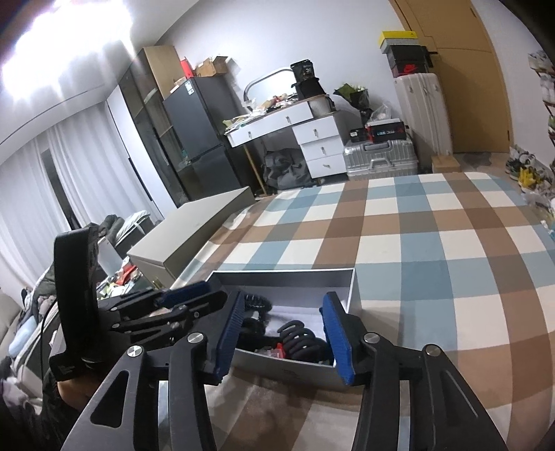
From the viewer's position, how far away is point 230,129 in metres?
1.71

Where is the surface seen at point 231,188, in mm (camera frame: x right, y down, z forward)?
(-523, -523, 2049)

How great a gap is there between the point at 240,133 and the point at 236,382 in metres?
1.89

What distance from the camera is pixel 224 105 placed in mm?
1811

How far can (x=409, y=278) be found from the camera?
0.22m

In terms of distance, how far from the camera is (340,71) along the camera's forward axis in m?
1.37

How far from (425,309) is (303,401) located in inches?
6.03

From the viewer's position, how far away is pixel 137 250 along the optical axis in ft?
1.98

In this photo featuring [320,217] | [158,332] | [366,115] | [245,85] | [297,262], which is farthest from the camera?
[245,85]

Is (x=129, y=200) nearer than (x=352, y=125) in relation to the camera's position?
No

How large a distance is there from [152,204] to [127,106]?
5.326ft

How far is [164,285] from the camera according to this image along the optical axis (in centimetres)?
57.1

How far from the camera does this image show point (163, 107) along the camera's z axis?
70.88 inches

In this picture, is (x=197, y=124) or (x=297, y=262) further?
(x=197, y=124)

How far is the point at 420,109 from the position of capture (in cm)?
98.8

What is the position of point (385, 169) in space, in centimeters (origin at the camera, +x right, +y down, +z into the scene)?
(63.1, -44.6, 117.7)

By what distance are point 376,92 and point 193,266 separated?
188.4 cm
